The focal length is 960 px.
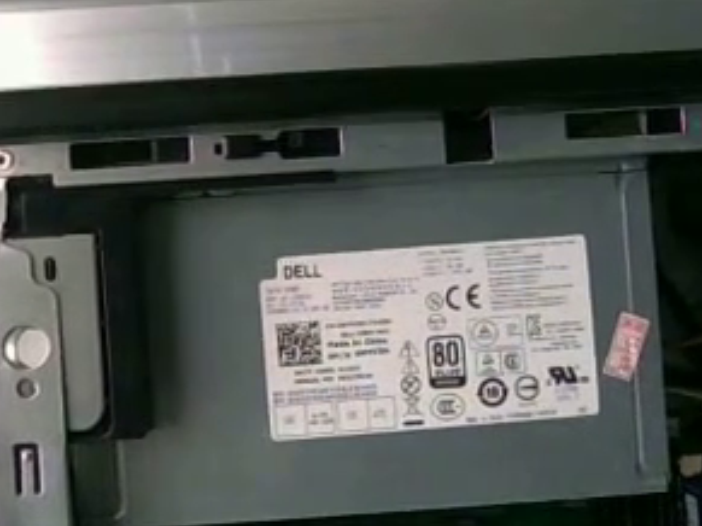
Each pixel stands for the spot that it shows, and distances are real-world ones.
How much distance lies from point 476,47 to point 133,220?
210 millimetres

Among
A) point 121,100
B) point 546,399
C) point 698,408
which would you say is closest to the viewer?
point 121,100

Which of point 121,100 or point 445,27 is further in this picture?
point 445,27

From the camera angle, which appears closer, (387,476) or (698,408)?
(387,476)

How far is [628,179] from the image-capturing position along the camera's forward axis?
0.754 ft

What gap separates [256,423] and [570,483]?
0.075 m

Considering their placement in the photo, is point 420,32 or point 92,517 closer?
point 92,517

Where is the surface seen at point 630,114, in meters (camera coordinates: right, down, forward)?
(0.063, -0.034, 0.221)

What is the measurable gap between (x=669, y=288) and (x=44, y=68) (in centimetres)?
26.2

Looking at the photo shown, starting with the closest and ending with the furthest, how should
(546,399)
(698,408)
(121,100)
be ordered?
1. (121,100)
2. (546,399)
3. (698,408)

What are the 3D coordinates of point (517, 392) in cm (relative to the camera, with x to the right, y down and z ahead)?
(3.9, 3.0, 22.8)

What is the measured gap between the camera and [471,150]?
0.716 ft

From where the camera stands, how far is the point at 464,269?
0.227 metres

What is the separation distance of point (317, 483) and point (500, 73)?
10.3 centimetres

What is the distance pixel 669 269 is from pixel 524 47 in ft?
0.345

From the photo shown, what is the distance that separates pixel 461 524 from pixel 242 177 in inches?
8.12

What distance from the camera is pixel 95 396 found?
0.682ft

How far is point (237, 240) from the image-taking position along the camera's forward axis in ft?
0.728

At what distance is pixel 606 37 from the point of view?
0.389 m

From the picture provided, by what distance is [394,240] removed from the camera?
0.739ft

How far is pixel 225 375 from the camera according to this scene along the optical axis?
0.728 feet

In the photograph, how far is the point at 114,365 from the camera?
210mm

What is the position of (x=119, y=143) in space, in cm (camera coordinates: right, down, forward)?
(-5.2, -2.7, 21.1)
